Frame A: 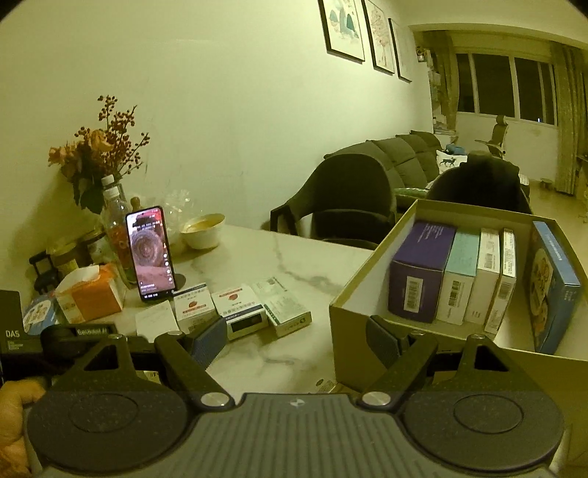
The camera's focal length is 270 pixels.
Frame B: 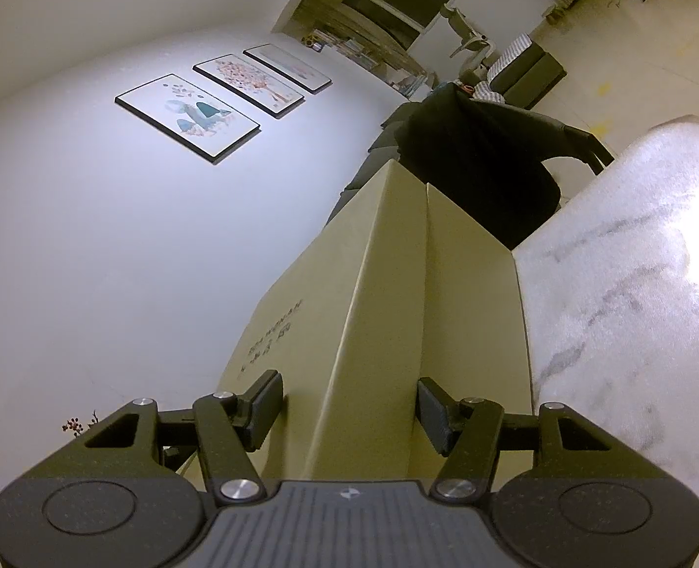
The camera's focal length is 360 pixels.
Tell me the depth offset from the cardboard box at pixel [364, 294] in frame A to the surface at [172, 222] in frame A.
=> 30.1 cm
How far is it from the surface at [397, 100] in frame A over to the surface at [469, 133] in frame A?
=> 222.5 cm
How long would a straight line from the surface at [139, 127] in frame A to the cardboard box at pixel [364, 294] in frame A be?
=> 77.8 cm
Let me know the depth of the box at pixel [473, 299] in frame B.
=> 22.1 cm
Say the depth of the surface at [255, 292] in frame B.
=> 135.3 cm
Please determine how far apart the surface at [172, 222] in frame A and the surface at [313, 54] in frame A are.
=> 123.0 cm
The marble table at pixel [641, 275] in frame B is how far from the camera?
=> 18.3 cm
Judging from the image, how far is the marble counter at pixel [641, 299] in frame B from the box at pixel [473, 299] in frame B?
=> 11.3 cm
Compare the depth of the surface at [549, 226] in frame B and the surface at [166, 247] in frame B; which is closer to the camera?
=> the surface at [549, 226] in frame B
